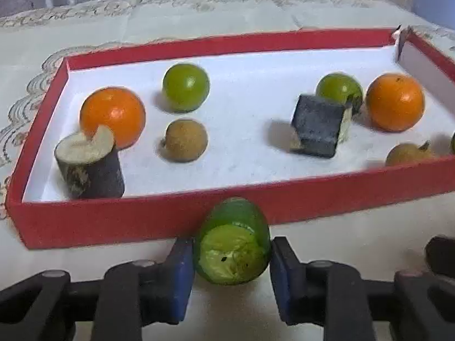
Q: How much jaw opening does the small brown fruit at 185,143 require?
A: 2.5 cm, roughly.
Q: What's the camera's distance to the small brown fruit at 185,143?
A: 23.8 cm from the camera.
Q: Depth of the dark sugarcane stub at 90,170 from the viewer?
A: The camera is 19.8 cm from the dark sugarcane stub at 90,170.
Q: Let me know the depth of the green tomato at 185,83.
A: It's about 28.1 cm away.
